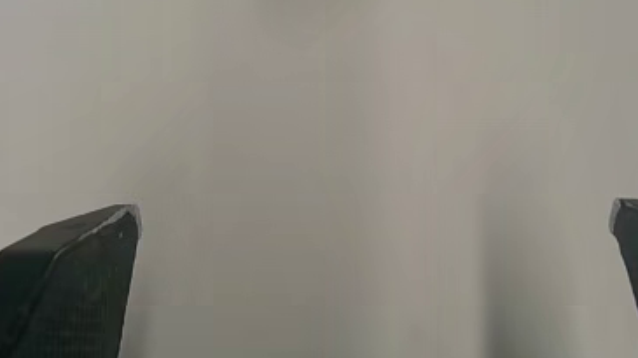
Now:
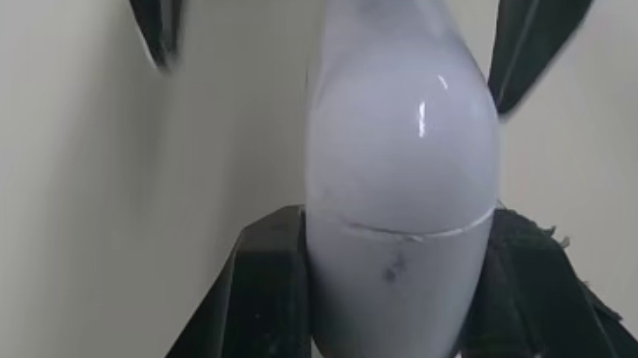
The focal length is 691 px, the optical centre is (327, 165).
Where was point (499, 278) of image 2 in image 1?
on the gripper
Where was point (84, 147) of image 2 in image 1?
out of view
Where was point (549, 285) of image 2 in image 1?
on the gripper
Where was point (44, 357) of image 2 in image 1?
[254, 10]
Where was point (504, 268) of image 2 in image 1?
on the gripper
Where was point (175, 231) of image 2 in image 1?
out of view
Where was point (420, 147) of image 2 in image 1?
out of view
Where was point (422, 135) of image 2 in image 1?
out of view
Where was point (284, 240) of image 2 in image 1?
on the gripper
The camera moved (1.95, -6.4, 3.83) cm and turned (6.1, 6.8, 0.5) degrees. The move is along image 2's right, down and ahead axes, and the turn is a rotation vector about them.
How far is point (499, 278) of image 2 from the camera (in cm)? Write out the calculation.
In image 1: it moves with the camera, so can't triangulate
Depth by eye ≈ 7.1 cm
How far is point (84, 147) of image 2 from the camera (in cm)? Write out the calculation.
In image 1: out of view, so can't triangulate
Depth by eye ≈ 18.2 cm
